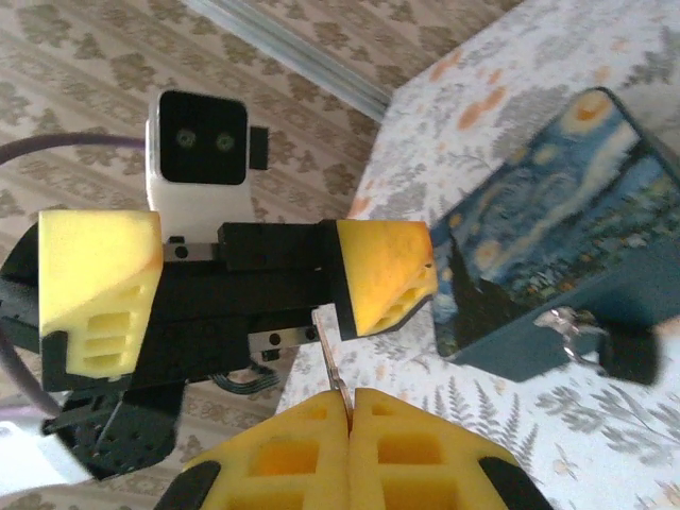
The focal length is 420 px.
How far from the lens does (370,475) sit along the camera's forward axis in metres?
0.060

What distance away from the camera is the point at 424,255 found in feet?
0.517

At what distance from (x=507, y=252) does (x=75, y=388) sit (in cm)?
24.5

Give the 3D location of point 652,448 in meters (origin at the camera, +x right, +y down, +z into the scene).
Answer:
(0.171, 0.107, 0.226)

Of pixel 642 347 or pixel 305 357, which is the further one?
pixel 305 357

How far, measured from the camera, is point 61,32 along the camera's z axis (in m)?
0.654

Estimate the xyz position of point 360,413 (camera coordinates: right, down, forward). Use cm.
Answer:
(0.3, 3.0, 7.8)

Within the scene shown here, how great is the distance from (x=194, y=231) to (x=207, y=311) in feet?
0.136

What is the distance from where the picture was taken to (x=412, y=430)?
0.236ft

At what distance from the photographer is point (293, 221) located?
2.649ft

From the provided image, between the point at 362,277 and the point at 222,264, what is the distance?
6.6 cm

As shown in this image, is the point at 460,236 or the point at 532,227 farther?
the point at 460,236

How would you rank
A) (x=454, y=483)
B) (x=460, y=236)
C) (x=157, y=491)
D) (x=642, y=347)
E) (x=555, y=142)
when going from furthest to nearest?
1. (x=157, y=491)
2. (x=460, y=236)
3. (x=555, y=142)
4. (x=642, y=347)
5. (x=454, y=483)

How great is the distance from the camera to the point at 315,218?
0.826 meters

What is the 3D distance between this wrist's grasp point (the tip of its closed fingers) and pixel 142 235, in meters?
0.065

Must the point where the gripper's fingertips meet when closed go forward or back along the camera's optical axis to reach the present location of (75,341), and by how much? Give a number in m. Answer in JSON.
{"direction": "forward", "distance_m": 0.020}

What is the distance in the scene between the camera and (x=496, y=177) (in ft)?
1.028

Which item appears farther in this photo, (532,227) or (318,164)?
(318,164)

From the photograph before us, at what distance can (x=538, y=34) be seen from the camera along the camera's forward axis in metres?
0.467

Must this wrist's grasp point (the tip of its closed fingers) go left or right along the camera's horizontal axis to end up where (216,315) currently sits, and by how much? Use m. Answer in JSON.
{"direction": "left", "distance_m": 0.057}

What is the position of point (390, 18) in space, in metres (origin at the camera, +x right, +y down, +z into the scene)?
(0.075, -0.376, 0.655)

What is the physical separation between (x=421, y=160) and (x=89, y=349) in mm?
537

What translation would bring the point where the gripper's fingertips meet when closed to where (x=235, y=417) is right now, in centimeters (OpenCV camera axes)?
(-19.8, 26.0, 66.0)

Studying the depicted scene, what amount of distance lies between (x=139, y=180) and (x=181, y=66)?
216 mm

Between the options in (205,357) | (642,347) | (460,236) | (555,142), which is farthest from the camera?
(460,236)

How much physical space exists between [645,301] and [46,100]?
806 millimetres

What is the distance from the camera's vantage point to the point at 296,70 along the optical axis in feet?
2.651
